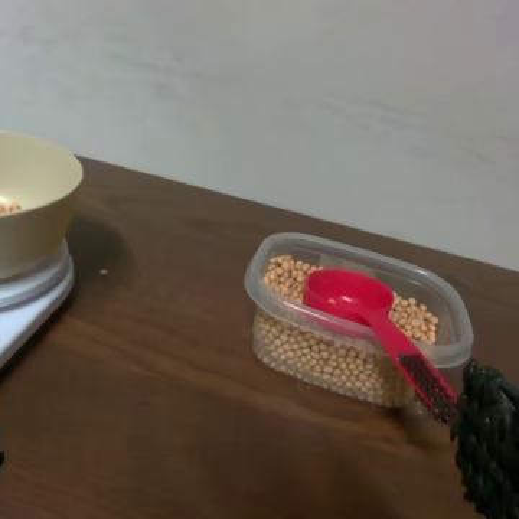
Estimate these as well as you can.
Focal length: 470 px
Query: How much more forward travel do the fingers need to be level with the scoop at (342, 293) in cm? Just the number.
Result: 24.0
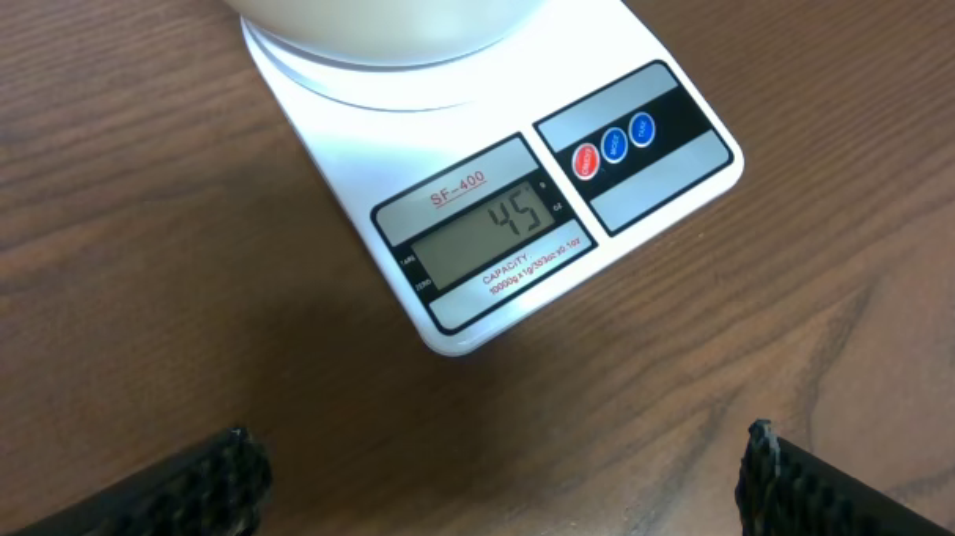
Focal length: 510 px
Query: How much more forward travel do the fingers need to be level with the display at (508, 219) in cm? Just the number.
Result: 11.1
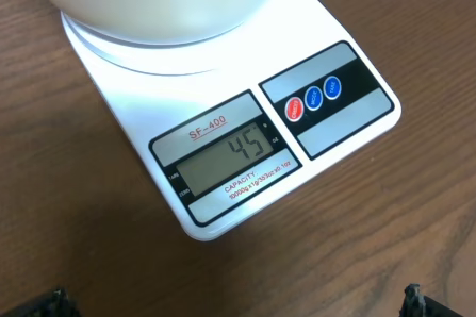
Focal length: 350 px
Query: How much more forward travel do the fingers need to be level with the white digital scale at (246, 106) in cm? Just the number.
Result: 12.8
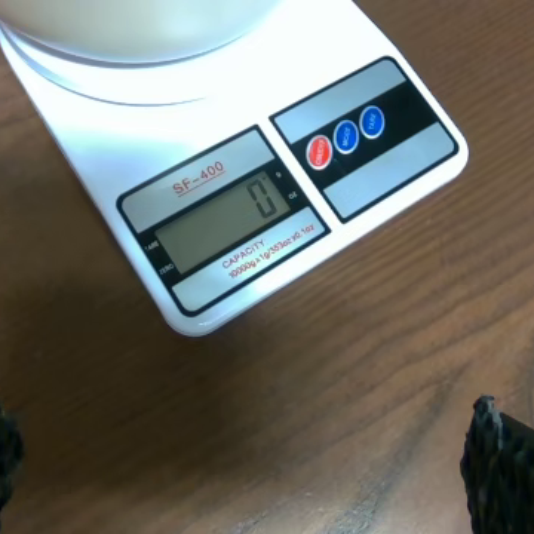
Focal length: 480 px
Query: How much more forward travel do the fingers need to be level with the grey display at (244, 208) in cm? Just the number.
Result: 11.2
